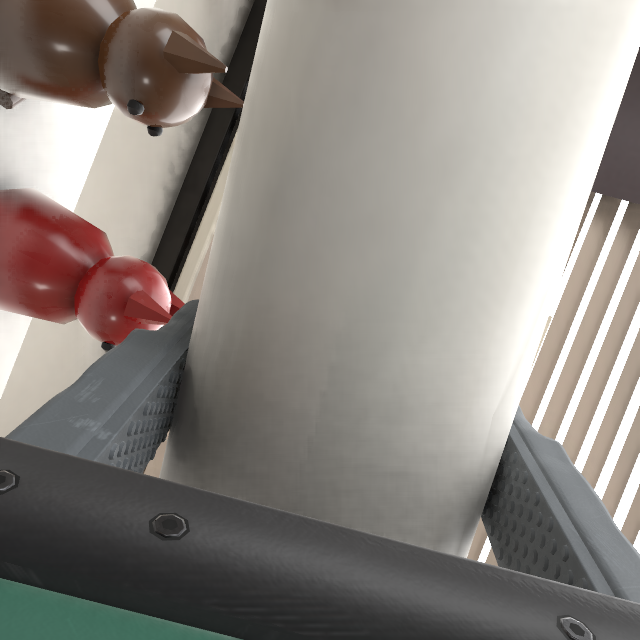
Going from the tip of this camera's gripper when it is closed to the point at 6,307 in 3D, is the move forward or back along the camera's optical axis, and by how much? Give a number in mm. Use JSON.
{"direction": "forward", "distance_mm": 59}

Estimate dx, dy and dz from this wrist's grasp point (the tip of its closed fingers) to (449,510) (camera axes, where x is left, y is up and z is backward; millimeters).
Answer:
(-22, -24, 64)

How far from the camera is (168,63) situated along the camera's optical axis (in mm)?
190

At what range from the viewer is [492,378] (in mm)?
116

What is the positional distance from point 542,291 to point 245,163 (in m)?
0.070

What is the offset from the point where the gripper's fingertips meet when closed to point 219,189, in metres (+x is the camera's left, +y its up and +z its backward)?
(0.098, 0.136, -0.316)

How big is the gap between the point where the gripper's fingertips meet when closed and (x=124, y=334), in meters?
0.103

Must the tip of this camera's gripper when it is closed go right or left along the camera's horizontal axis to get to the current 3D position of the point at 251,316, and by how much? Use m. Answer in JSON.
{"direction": "left", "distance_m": 0.021}

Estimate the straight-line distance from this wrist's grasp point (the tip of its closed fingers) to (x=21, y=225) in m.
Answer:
0.151

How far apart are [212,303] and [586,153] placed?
8.6 centimetres

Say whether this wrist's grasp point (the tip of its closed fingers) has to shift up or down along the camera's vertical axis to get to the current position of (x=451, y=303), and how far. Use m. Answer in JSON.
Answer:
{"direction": "up", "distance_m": 0.021}

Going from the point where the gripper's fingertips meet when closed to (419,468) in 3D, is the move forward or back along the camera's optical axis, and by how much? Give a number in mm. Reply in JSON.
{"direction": "back", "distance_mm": 71}

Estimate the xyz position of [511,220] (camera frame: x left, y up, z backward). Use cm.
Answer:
(-3.7, 1.9, -10.6)

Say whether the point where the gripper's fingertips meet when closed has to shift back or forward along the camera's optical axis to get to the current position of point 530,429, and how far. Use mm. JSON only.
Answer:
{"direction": "back", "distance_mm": 37}

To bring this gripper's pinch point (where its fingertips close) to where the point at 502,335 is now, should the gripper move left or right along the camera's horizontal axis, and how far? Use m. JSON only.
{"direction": "right", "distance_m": 0.031}

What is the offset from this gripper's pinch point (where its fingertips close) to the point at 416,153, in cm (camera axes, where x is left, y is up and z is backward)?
(-1.1, 4.8, 8.4)

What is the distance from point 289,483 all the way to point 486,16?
0.095 metres

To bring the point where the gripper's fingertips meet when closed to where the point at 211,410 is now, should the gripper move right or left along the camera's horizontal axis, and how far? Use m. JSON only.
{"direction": "left", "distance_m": 0.031}

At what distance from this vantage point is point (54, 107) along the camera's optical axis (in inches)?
10.83

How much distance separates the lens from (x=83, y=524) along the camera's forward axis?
0.203ft
